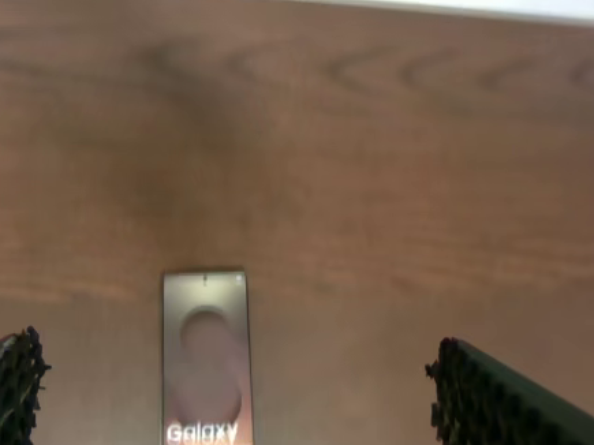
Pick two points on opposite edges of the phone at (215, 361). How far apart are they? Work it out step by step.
Physical size: about 7.4 cm
Edges: (163, 361), (249, 361)
Size in the image = 249 - 163 = 86 px
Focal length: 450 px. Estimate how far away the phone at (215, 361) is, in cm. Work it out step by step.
Distance from the camera = focal length * physical size / size in the image = 450 * 7.4 / 86 = 38.7 cm
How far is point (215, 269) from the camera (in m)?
0.413
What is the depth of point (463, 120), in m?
0.517
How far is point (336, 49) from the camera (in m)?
0.518
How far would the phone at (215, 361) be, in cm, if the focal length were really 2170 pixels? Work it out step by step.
Distance from the camera = focal length * physical size / size in the image = 2170 * 7.4 / 86 = 186.7 cm
